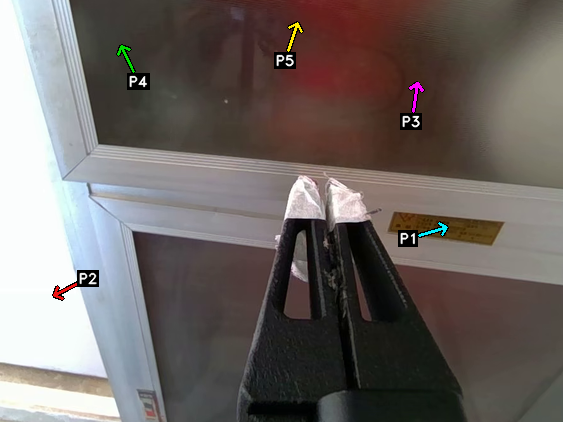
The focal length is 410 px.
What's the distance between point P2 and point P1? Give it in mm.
approx. 768 mm
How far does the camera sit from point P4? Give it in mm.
approx. 286 mm
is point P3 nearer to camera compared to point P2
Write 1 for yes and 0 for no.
1
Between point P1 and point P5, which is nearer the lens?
point P5
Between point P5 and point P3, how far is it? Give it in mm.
approx. 93 mm
